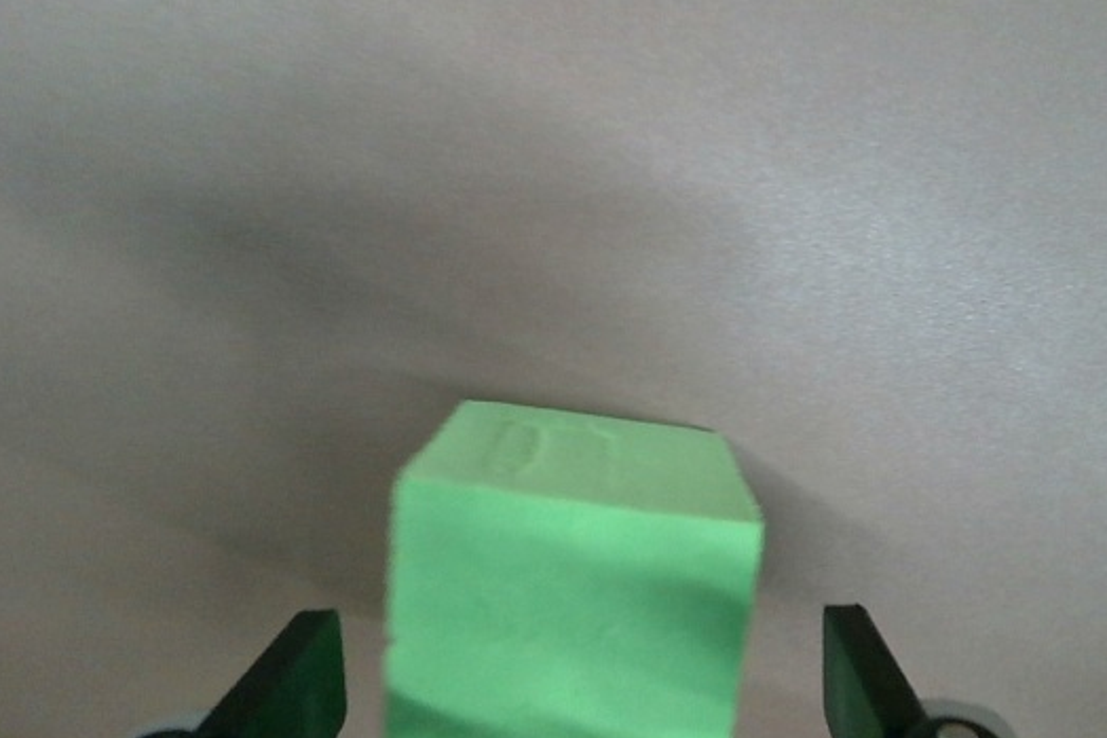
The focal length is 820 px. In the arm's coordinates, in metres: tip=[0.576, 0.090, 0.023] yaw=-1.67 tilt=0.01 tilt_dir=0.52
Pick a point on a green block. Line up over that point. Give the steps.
Green block: pixel (575, 555)
Spot straight below the gripper: (585, 618)
Offset right in the image: about 0.001 m
Offset up in the image: about 0.026 m
Image right, in the arm's axes = (cos(yaw), sin(yaw)) = (cos(-1.67), sin(-1.67)) = (-0.099, -0.995)
Image up, in the arm's axes = (-sin(yaw), cos(yaw)) = (0.995, -0.099)
Move = offset right * image right + offset up * image up = 0.001 * (-0.099, -0.995) + 0.026 * (0.995, -0.099) = (0.026, -0.004) m
Target = tip + move = (0.576, 0.090) + (0.026, -0.004) = (0.602, 0.086) m
Distance to move = sqrt(0.026^2 + (-0.004)^2) = 0.026 m
Lined up before the move (within 0.02 m)? 0.026 >= 0.02, so no
